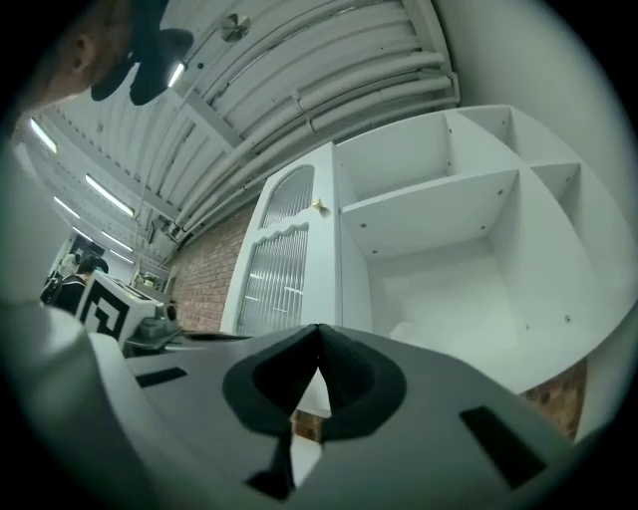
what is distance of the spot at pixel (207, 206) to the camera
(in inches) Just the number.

55.2

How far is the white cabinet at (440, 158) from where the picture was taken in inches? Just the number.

15.5

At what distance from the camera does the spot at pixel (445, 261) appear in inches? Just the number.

13.3

